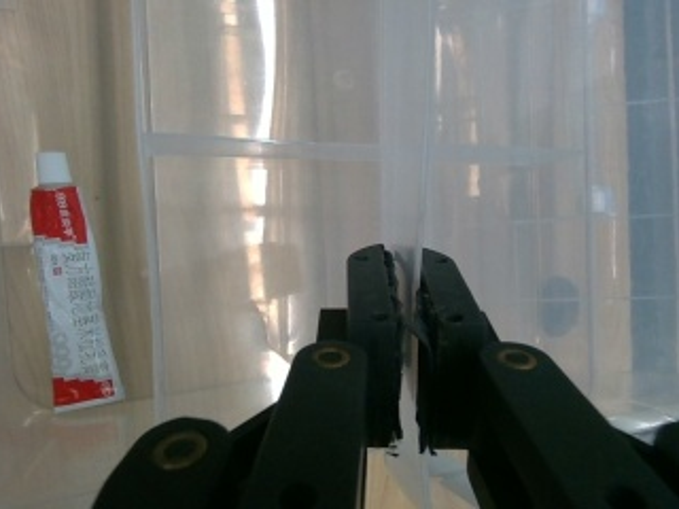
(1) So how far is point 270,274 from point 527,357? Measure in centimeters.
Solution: ~23.2 centimeters
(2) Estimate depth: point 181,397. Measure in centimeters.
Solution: ~27.8 centimeters
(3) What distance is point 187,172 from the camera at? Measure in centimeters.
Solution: ~27.3 centimeters
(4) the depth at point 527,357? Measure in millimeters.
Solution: ~71 millimeters
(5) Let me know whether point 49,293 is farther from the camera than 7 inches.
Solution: yep
